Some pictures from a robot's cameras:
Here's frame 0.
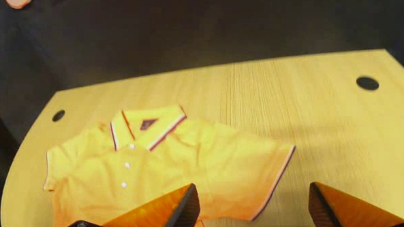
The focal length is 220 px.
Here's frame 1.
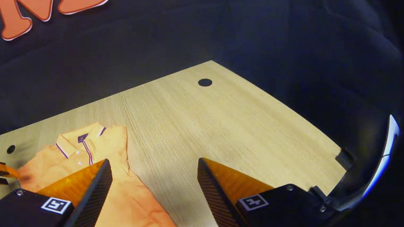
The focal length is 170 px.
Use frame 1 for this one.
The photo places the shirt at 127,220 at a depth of 0.252 m.
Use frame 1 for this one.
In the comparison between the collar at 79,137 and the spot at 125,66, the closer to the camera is the collar at 79,137.
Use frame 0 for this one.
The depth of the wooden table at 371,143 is 0.256 m.
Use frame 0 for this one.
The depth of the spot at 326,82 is 0.383 m.
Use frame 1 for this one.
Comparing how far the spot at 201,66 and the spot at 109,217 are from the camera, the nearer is the spot at 109,217.
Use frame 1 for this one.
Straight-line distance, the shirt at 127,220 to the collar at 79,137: 0.321 m.
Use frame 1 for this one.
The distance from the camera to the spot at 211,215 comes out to 0.281 m.
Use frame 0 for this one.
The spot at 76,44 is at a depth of 0.500 m.
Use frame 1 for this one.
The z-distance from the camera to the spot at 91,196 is 0.080 m.
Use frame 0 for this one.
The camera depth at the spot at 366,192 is 0.209 m.
